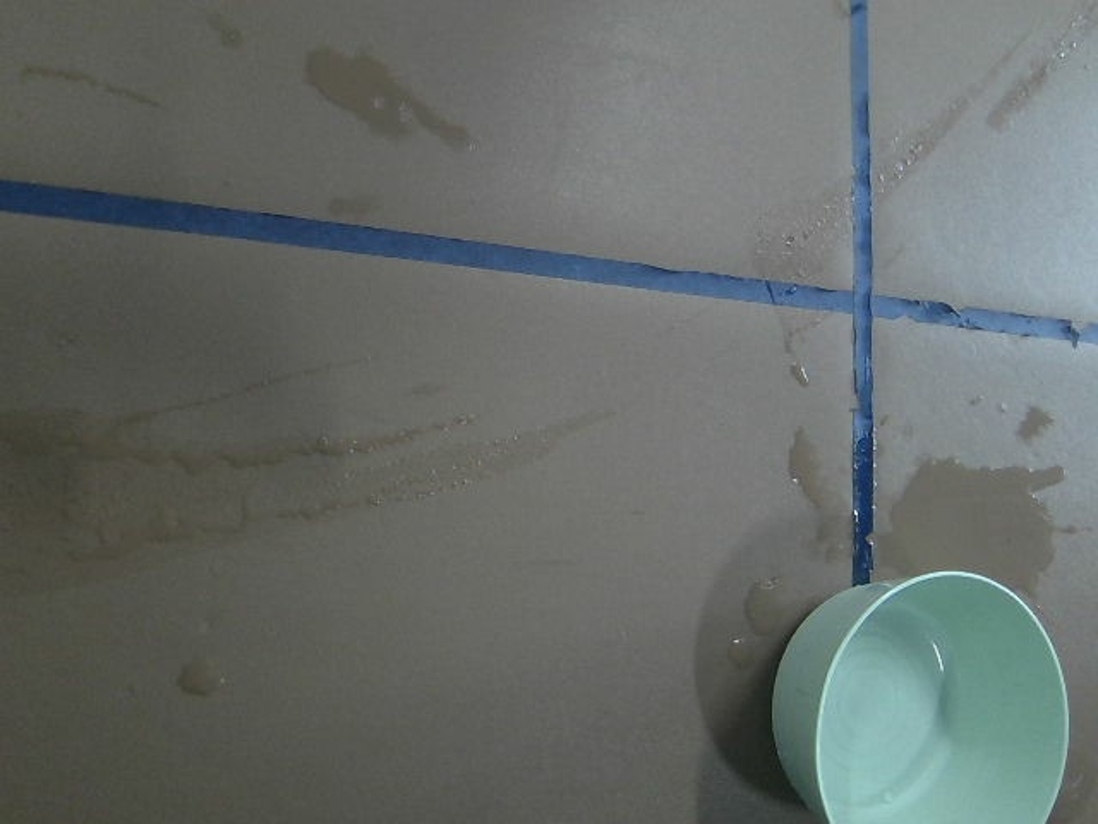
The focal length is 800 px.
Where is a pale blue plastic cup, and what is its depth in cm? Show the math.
Pixel: (920, 696)
Opposite edges: (774, 697), (1066, 697)
Span in pixels = 1066 - 774 = 292 px
Actual span ~ 11.8 cm
Distance = focal length * actual span / span in pixels = 800 * 11.8 / 292 = 32.3 cm
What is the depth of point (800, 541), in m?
0.33
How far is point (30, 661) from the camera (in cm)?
24.1
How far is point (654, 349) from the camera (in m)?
0.32
